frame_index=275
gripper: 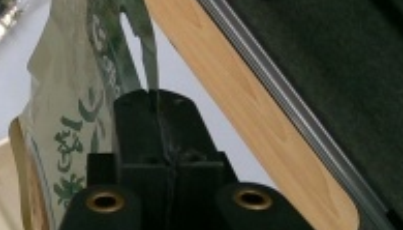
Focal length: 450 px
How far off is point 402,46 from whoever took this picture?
1.713 m
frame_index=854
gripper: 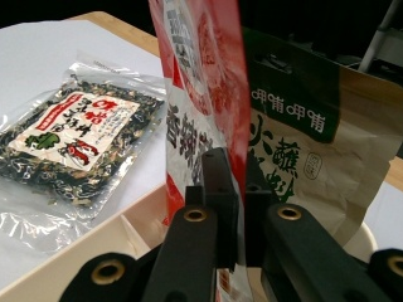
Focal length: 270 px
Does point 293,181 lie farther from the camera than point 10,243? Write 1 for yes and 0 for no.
0
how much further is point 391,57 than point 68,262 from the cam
1.171 m
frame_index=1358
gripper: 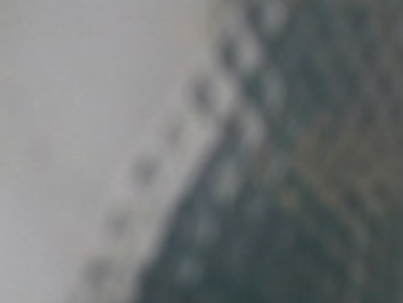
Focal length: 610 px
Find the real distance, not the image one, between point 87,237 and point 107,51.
0.167 m
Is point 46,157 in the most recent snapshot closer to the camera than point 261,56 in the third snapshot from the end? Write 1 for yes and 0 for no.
1
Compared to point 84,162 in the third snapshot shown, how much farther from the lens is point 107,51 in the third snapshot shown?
0.072 m
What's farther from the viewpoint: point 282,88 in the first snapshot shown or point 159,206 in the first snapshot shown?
point 282,88 in the first snapshot shown
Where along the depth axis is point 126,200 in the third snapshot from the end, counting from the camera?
0.072 m
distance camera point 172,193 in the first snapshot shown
0.081 m
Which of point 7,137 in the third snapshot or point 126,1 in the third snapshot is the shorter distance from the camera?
point 7,137 in the third snapshot
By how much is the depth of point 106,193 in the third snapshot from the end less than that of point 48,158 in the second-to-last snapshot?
0.209 m
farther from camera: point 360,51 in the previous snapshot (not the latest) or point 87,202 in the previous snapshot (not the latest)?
point 360,51 in the previous snapshot (not the latest)
